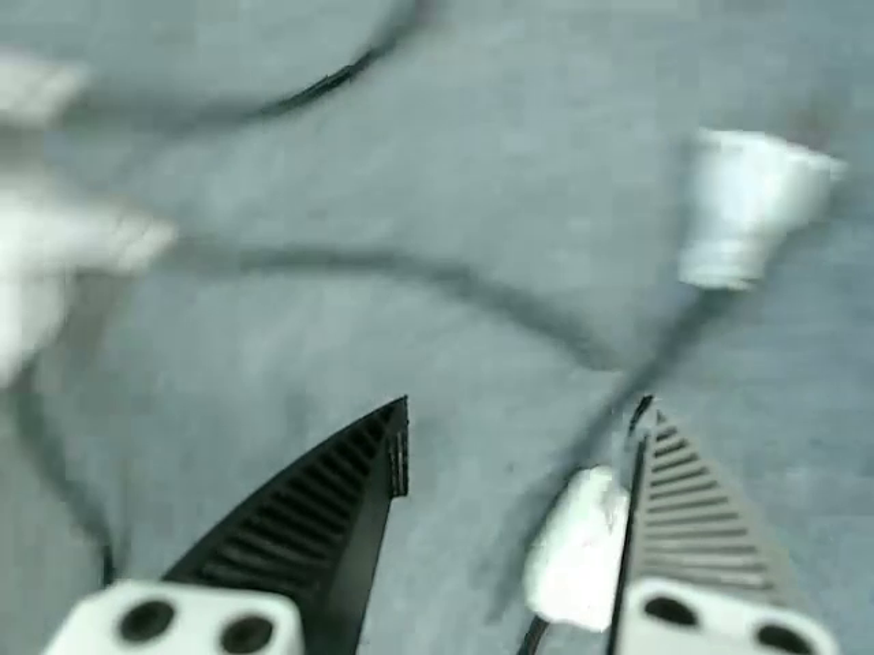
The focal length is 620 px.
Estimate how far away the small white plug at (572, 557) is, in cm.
20.5
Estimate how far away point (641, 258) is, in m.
0.168
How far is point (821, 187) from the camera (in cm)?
15.8
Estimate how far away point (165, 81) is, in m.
0.165
